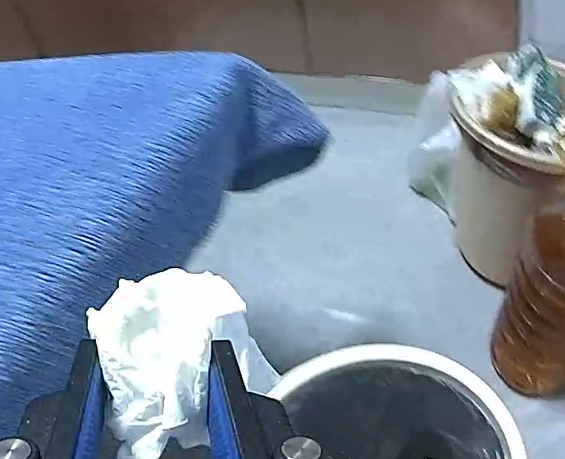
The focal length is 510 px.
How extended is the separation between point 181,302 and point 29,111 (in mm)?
362

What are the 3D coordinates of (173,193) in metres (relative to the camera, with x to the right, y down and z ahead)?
(-0.069, -0.023, 0.315)

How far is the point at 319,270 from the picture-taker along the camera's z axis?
32.99 inches

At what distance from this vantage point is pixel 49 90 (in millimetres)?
425

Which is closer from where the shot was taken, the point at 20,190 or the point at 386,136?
the point at 20,190

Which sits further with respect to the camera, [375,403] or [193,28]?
[193,28]

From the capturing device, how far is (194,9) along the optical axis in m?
1.067

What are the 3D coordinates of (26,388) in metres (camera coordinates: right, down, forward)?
(-0.122, 0.080, 0.217)

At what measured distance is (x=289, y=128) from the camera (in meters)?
0.433

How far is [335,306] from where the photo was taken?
0.787m

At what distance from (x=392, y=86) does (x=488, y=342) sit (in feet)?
1.932

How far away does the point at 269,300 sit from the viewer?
80.9 cm

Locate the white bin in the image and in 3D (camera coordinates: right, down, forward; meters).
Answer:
(510, 444), at (0.190, 0.164, 0.347)

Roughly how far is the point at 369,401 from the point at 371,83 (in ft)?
2.597

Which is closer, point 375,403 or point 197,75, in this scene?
point 197,75

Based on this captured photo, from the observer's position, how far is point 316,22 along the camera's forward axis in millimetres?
1006

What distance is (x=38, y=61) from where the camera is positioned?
0.485 meters

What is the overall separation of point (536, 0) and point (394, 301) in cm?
52.3

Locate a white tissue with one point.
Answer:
(161, 329)
